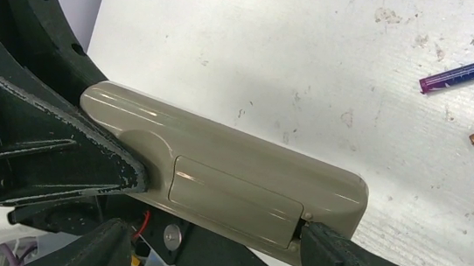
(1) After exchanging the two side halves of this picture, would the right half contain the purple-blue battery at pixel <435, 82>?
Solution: no
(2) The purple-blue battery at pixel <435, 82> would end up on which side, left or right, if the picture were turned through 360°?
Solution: right
